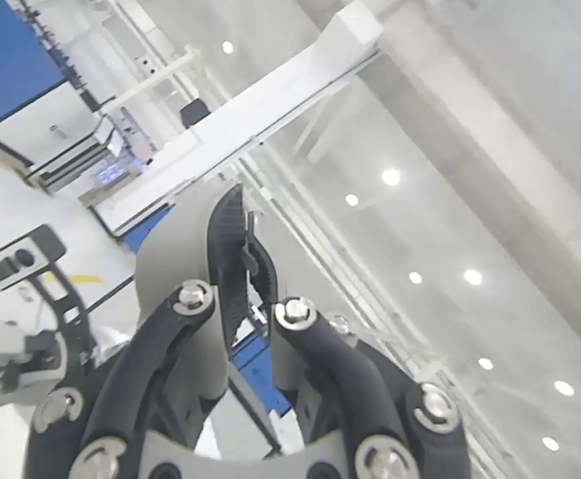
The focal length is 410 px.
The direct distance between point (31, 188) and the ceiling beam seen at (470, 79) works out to 3.64 m.
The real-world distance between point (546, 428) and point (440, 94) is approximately 3.78 m.
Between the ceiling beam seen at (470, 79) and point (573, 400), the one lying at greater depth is point (573, 400).
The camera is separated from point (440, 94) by 2.61 m.
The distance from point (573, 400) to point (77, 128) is 5.30 m.
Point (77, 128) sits 3.49 m from the camera.
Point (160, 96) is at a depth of 4.39 m.
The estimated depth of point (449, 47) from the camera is 2.65 m.
